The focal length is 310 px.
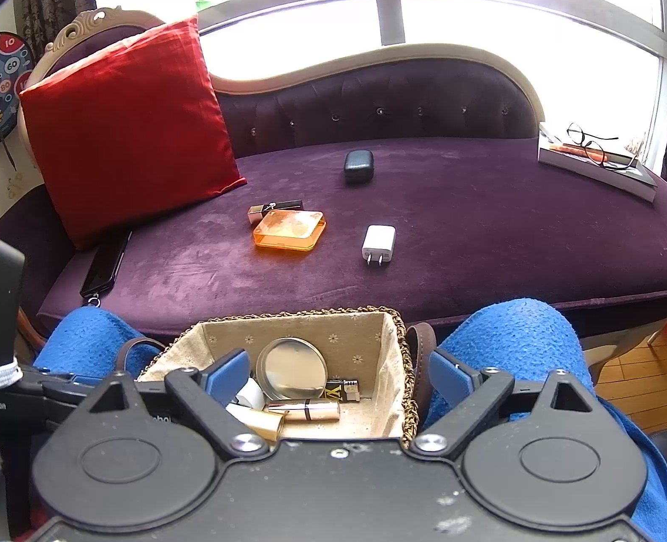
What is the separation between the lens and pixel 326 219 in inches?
16.45

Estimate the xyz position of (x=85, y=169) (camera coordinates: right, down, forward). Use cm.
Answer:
(-45.2, -18.6, 41.7)

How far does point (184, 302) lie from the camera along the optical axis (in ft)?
1.166

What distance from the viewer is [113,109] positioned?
1.293 ft

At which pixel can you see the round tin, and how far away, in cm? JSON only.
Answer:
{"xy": [289, 374], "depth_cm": 30.4}

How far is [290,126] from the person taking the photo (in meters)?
0.650

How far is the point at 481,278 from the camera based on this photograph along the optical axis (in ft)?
1.008

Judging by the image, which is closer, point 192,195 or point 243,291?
point 243,291

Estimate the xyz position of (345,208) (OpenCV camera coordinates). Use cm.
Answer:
(1.7, -8.6, 43.1)

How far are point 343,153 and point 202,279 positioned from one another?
1.196 feet

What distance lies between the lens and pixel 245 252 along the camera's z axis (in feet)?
1.300

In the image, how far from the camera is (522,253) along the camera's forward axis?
0.320m

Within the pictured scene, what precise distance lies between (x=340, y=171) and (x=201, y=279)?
0.294 metres

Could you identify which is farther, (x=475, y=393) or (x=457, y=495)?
(x=475, y=393)

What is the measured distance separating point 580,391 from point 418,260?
27.6 cm

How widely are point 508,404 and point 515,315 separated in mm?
119

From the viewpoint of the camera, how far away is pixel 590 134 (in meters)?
0.402

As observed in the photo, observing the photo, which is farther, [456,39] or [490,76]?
[456,39]
